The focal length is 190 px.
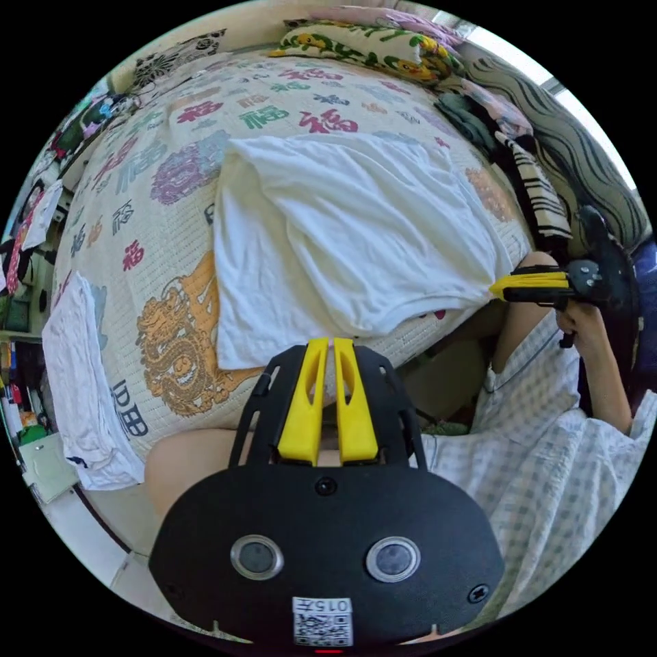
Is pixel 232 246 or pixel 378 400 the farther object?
pixel 232 246

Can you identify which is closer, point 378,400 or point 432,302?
point 378,400

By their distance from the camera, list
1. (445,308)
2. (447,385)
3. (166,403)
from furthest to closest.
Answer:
(447,385) > (445,308) > (166,403)

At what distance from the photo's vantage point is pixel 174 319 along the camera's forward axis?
7.84 inches

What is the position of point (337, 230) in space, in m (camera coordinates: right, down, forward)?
(0.007, -0.135, 0.228)

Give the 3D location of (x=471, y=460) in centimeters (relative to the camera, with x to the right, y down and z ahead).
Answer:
(18.2, 16.4, 17.8)

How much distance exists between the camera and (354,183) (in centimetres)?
23.4

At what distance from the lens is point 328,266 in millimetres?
222

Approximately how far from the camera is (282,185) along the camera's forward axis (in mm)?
201

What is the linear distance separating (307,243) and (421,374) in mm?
812

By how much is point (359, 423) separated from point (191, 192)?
0.37 m

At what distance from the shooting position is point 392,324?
24.3cm

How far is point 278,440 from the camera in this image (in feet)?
0.21

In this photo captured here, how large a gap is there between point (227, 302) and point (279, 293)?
2.46 inches

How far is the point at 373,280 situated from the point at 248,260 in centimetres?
15.8

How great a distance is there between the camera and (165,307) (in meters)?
0.20

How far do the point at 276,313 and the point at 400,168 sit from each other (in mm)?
326

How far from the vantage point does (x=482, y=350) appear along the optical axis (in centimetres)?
89.4

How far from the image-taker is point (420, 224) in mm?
252

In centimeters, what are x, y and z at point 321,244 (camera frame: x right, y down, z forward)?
(-1.3, -11.1, 22.1)

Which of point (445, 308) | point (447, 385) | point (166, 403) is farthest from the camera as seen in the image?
point (447, 385)

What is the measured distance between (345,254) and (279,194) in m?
0.12
